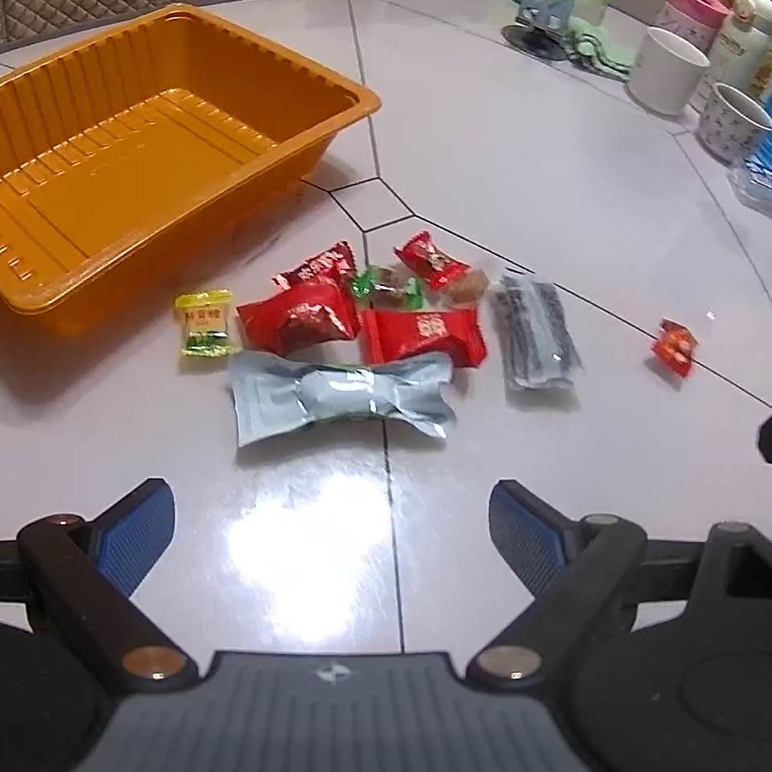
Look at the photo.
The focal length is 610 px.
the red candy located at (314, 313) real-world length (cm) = 6
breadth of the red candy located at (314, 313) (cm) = 3
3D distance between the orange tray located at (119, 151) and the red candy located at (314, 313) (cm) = 23
